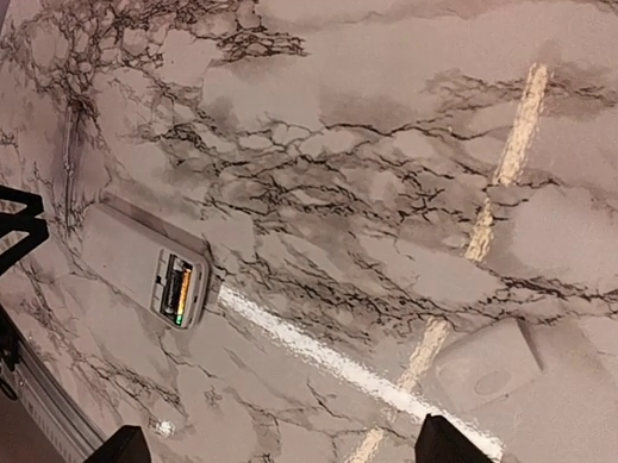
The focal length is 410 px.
**Can you see whether the point at column 205, row 161 or the small white cover near column 489, row 367 is farther from the camera?
A. the point at column 205, row 161
B. the small white cover near column 489, row 367**
A

**Which is nearer to us in this shot, the point at column 257, row 164 or the point at column 384, row 131?
A. the point at column 384, row 131
B. the point at column 257, row 164**
A

**Estimate the distance between the camera and the point at column 555, row 219.
A. 10.6 centimetres
B. 16.9 centimetres**
B

